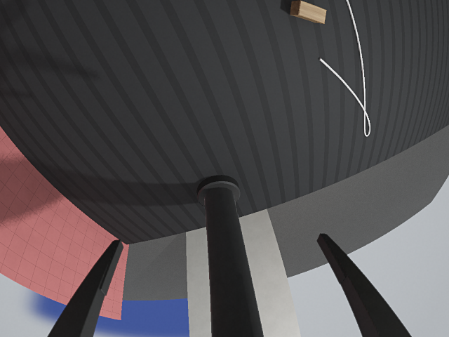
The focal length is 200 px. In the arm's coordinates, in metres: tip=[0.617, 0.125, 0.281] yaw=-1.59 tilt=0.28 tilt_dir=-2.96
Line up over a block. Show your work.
Block: pixel (308, 11)
Where the gripper would land: (201, 89)
Error right in the picture ≈ 0.135 m
Error up in the picture ≈ 0.130 m
Picture right, in the arm's axes = (cos(yaw), sin(yaw)) = (cos(-1.59), sin(-1.59)) = (-0.019, -1.000)
Picture up, in the arm's axes = (-sin(yaw), cos(yaw)) = (1.000, -0.019)
Move = error right * picture right + error up * picture up = 0.135 * (-0.019, -1.000) + 0.130 * (1.000, -0.019) = (0.127, -0.137) m
Goal = tip + move = (0.617, 0.125) + (0.127, -0.137) = (0.744, -0.012) m
Distance to move = sqrt(0.127^2 + (-0.137)^2) = 0.187 m
Lined up before moving (within 0.02 m)? 0.187 >= 0.02, so no
